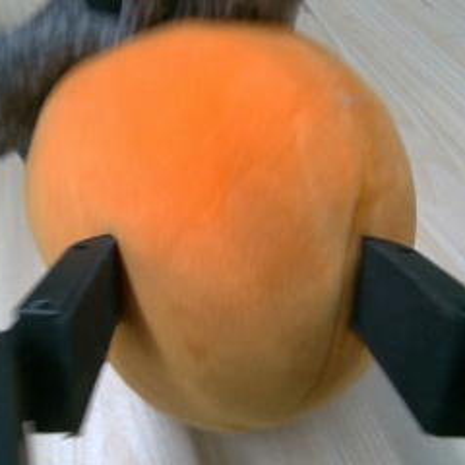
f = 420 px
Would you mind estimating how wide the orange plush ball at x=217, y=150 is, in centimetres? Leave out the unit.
7.1
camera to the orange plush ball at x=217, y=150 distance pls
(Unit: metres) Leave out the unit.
0.100
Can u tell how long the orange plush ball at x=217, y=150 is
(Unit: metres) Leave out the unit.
0.112
